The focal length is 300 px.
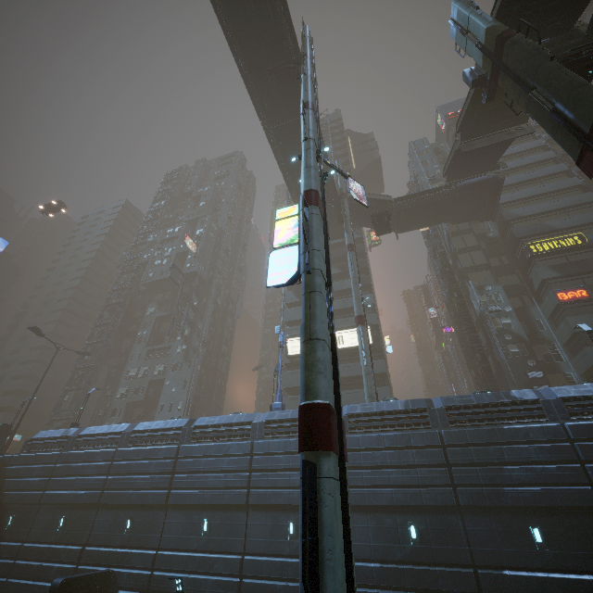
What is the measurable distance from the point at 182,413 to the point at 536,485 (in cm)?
3775

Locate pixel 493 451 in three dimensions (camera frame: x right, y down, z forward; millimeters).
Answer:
(10526, 8297, 15852)

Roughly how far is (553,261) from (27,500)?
5255 cm

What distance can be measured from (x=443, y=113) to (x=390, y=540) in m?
60.8

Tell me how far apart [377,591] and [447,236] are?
36169 millimetres

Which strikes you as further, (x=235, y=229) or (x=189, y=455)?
(x=235, y=229)

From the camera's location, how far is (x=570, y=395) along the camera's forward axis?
16594mm

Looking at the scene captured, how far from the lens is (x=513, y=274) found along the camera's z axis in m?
34.2

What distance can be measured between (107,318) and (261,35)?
4925 cm

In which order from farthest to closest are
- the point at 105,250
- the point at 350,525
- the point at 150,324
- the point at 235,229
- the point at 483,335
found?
the point at 105,250 → the point at 235,229 → the point at 150,324 → the point at 483,335 → the point at 350,525

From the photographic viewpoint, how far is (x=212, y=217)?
61062 mm

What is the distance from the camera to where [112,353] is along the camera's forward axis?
51406mm

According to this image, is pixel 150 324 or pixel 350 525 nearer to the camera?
pixel 350 525

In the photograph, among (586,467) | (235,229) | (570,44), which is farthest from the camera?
(235,229)

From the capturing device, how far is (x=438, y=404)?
18672mm

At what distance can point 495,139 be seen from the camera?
87.6 ft

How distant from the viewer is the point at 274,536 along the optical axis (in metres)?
17.1

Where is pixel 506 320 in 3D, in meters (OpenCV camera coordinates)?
(21.41, 2.41, 30.25)

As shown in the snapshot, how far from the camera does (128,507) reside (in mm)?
20844

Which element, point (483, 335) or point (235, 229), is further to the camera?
point (235, 229)

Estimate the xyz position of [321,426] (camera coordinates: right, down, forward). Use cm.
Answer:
(59, 312, 711)

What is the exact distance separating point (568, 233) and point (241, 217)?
60.7m

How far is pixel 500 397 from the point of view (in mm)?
17781
